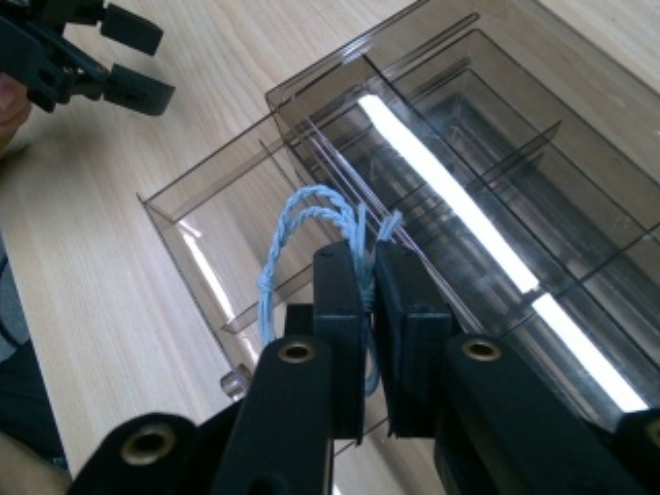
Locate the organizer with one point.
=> (x=529, y=194)
